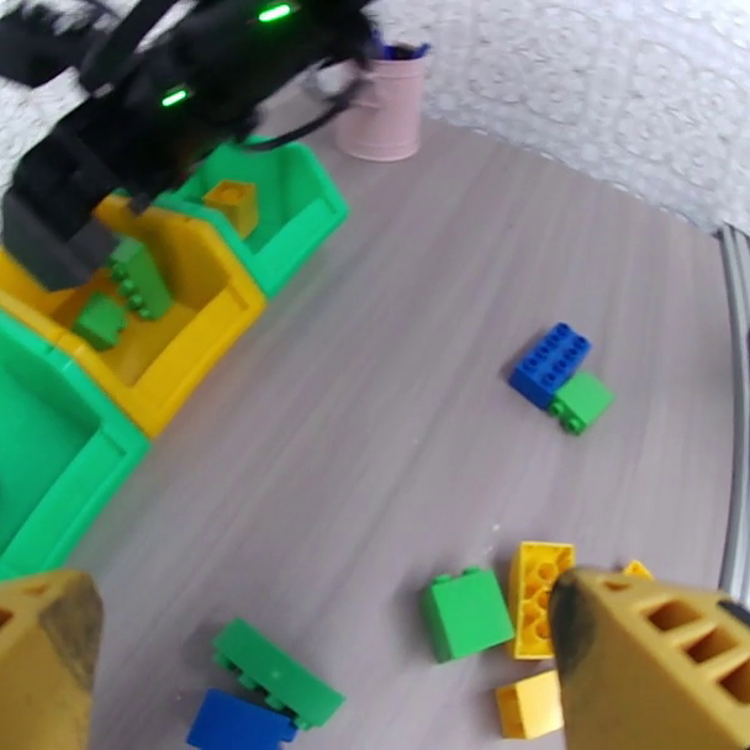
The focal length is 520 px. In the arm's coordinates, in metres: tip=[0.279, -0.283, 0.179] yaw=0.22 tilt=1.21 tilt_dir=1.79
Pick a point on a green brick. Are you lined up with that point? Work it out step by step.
Green brick: pixel (243, 649)
Spot straight below the gripper: (321, 679)
Error right in the image ≈ -0.035 m
Error up in the image ≈ 0.014 m
Image right, in the arm's axes = (cos(yaw), sin(yaw)) = (cos(0.22), sin(0.22)) = (0.976, 0.218)
Image up, in the arm's axes = (-sin(yaw), cos(yaw)) = (-0.218, 0.976)
Move = error right · image right + error up · image up = -0.035 · (0.976, 0.218) + 0.014 · (-0.218, 0.976) = (-0.037, 0.006) m
Goal = tip + move = (0.279, -0.283) + (-0.037, 0.006) = (0.242, -0.277) m
Length of the move = √((-0.037)² + 0.006²) = 0.037 m
Lined up (within 0.02 m)? 0.037 ≥ 0.02, so no
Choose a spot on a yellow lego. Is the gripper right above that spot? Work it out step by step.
Yellow lego: pixel (542, 560)
Spot straight below the gripper: (321, 679)
Error right in the image ≈ 0.119 m
Error up in the image ≈ 0.054 m
Image right, in the arm's axes = (cos(yaw), sin(yaw)) = (cos(0.22), sin(0.22)) = (0.976, 0.218)
Image up, in the arm's axes = (-sin(yaw), cos(yaw)) = (-0.218, 0.976)
Move = error right · image right + error up · image up = 0.119 · (0.976, 0.218) + 0.054 · (-0.218, 0.976) = (0.104, 0.079) m
Goal = tip + move = (0.279, -0.283) + (0.104, 0.079) = (0.383, -0.204) m
Length of the move = √(0.104² + 0.079²) = 0.131 m
Lined up (within 0.02 m)? 0.131 ≥ 0.02, so no
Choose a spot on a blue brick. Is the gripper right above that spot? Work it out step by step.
Blue brick: pixel (555, 358)
Spot straight below the gripper: (321, 679)
Error right in the image ≈ 0.161 m
Error up in the image ≈ 0.189 m
Image right, in the arm's axes = (cos(yaw), sin(yaw)) = (cos(0.22), sin(0.22)) = (0.976, 0.218)
Image up, in the arm's axes = (-sin(yaw), cos(yaw)) = (-0.218, 0.976)
Move = error right · image right + error up · image up = 0.161 · (0.976, 0.218) + 0.189 · (-0.218, 0.976) = (0.116, 0.220) m
Goal = tip + move = (0.279, -0.283) + (0.116, 0.220) = (0.395, -0.063) m
Length of the move = √(0.116² + 0.220²) = 0.249 m
Lined up (within 0.02 m)? 0.249 ≥ 0.02, so no
